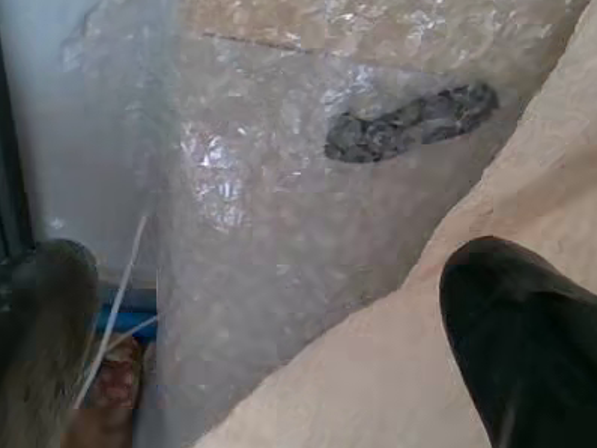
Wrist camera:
Input: How far does the camera sit from pixel (77, 320) in centimeters?
Output: 9.1 centimeters
Input: For this image, determine the depth of pixel (202, 191). Give it in centimeters.
Output: 23.2 centimeters
Input: What's the depth of pixel (269, 355) in this frame in centimeters?
Output: 26.2 centimeters
Input: Pixel (403, 215) and pixel (468, 367): which one is nearer to the camera?
Output: Pixel (468, 367)
Input: From the camera, how far is pixel (215, 27) in centimeters?
Output: 19.6 centimeters
Input: distance from pixel (403, 215) to pixel (215, 27) in centimeters?
Output: 9.0 centimeters
Input: Tell me how far it is between pixel (301, 87) and pixel (269, 355). Give it in centimeters.
Output: 11.9 centimeters
